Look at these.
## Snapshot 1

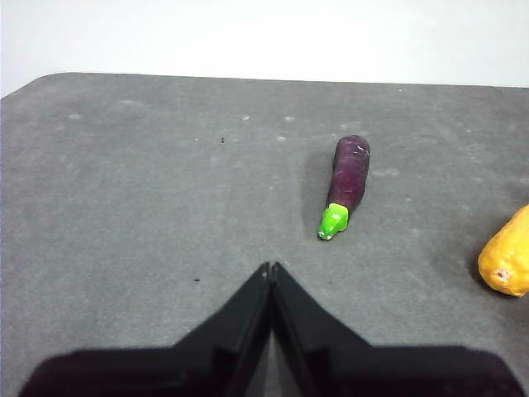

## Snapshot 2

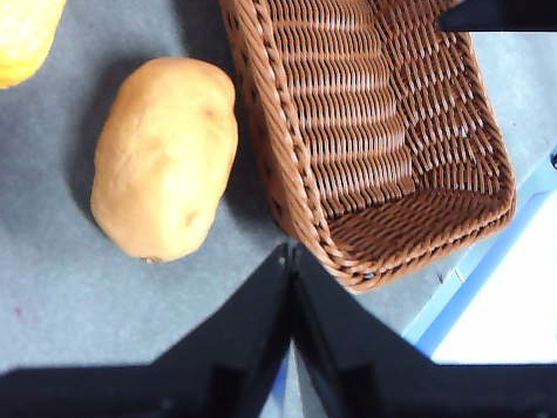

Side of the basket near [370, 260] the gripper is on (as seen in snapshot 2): left
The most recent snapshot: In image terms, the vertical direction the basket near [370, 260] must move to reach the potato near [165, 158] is up.
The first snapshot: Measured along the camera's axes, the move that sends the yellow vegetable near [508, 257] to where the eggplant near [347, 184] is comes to 4 inches to the left, 2 inches up and 3 inches forward.
